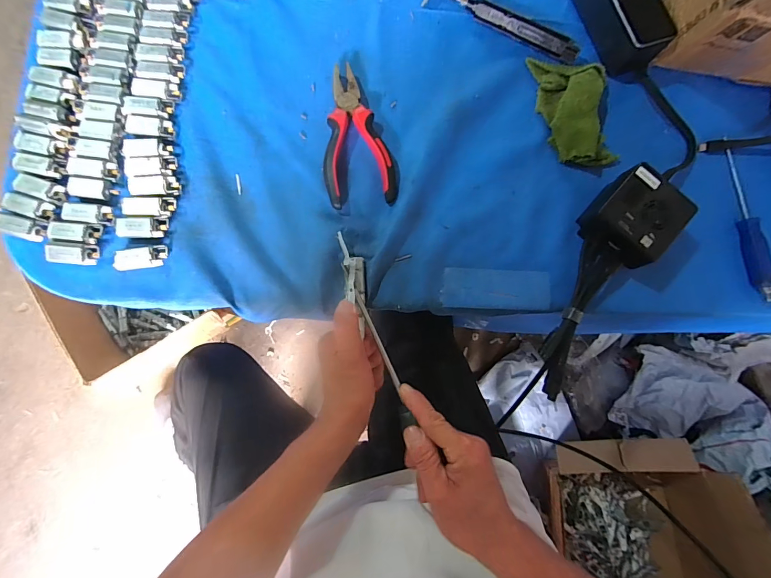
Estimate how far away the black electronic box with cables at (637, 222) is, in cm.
39.2
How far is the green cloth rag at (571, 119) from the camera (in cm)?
41.7
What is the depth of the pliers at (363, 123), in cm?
40.1
